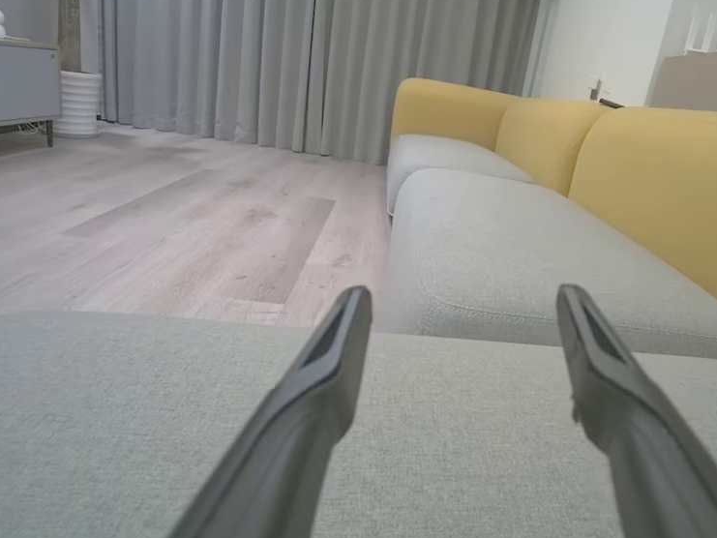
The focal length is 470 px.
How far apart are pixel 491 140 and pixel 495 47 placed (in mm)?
1125

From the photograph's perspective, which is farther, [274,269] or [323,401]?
[274,269]

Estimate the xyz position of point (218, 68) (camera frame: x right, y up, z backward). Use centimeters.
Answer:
(-96.3, 141.0, -353.4)

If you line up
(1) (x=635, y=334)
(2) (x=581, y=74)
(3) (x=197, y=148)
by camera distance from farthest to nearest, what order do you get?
1. (3) (x=197, y=148)
2. (2) (x=581, y=74)
3. (1) (x=635, y=334)

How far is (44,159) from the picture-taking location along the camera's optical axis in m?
2.46

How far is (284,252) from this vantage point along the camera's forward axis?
5.440ft

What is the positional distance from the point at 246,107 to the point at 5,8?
136.5cm

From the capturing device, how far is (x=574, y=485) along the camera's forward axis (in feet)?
0.84

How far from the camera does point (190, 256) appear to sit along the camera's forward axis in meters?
1.52

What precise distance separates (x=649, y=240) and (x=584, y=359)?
1.16 meters

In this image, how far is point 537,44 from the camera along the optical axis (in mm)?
3174

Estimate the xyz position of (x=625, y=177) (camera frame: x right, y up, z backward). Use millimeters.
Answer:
(734, 256, -1191)

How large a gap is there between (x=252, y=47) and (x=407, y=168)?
2.21 meters

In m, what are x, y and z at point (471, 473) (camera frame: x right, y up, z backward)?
(0.064, -0.117, -0.264)

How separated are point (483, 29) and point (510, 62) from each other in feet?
1.01

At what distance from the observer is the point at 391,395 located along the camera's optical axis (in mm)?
335

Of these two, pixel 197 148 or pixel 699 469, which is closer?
pixel 699 469

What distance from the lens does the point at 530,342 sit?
1.915ft

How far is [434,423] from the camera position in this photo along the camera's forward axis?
30.5 cm

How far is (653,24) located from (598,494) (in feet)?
6.65

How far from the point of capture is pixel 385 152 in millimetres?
3636

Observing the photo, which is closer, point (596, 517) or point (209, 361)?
point (596, 517)

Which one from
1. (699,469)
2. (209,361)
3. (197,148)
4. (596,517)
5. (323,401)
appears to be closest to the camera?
(699,469)
